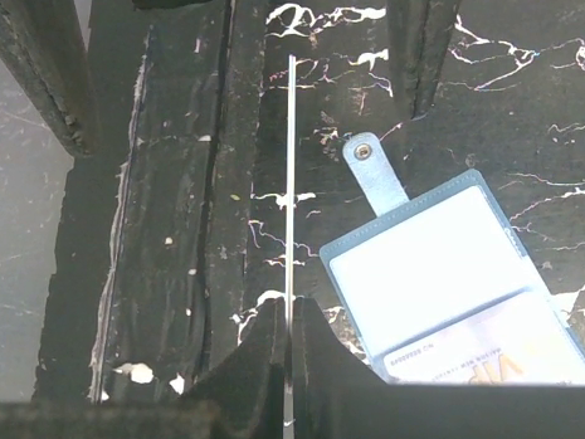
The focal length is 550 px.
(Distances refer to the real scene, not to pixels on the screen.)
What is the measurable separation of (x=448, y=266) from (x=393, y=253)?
0.103 feet

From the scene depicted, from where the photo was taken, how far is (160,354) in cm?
36.0

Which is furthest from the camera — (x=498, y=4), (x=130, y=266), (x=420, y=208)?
(x=130, y=266)

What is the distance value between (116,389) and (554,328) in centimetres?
27.3

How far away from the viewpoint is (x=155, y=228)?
38.6 cm

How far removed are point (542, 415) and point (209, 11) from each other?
430mm

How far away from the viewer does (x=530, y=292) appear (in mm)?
282

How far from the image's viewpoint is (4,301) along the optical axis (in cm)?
41.1

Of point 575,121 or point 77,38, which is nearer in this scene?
point 77,38

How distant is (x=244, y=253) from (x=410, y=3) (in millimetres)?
265

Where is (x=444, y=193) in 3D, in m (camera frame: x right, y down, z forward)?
(0.088, -0.015, 0.315)

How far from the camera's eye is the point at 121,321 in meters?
0.374

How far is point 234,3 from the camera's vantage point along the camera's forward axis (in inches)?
16.39

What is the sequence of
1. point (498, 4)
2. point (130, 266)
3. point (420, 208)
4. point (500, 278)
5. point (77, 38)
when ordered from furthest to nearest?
point (130, 266) → point (498, 4) → point (420, 208) → point (500, 278) → point (77, 38)

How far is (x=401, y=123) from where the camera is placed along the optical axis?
1.124ft

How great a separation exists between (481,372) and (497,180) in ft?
0.363

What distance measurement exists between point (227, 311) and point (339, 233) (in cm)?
8.9

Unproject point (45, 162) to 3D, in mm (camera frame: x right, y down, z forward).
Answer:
(-194, -44, 432)

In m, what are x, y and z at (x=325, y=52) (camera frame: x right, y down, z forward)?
(0.022, -0.113, 0.375)

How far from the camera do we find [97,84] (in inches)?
17.10

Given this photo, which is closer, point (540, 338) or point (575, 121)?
point (540, 338)

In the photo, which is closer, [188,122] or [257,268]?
[257,268]

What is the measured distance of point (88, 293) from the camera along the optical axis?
15.22 inches
